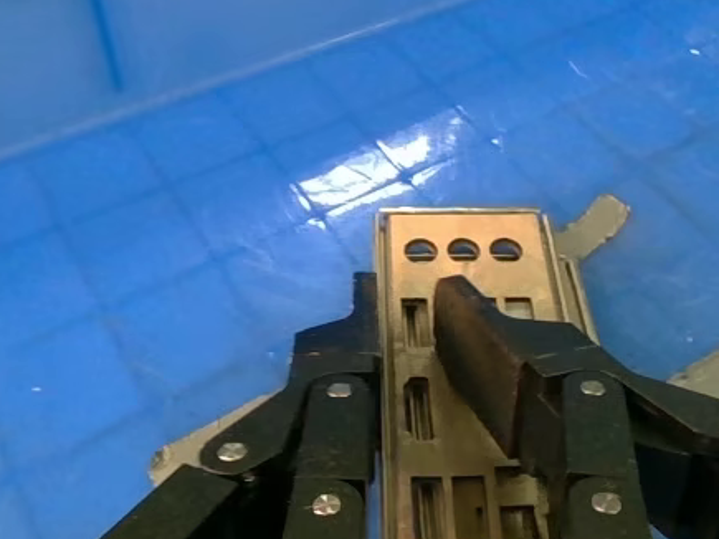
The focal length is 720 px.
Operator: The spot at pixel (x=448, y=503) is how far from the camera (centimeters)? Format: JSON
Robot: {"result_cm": 14.6}
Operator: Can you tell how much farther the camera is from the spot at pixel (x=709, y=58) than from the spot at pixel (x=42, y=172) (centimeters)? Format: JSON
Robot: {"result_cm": 4.2}
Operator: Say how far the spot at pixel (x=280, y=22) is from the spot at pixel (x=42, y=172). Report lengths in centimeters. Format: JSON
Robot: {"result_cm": 8.9}
